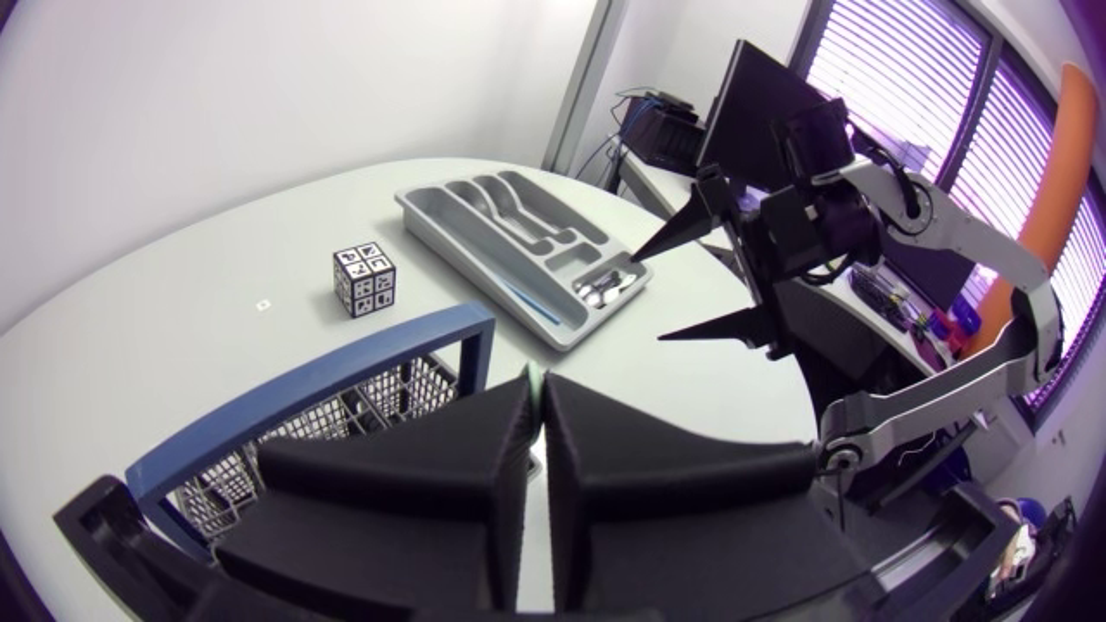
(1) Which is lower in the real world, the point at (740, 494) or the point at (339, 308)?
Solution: the point at (339, 308)
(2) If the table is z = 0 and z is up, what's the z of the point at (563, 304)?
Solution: around 19 mm
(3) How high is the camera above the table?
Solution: around 352 mm
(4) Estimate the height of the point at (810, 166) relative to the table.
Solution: around 336 mm
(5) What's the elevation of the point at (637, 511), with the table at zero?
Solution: around 312 mm
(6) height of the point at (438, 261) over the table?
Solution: around 0 mm
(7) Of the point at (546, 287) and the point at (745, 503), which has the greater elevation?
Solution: the point at (745, 503)
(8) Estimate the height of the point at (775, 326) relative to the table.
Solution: around 225 mm
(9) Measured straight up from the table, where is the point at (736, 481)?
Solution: around 318 mm
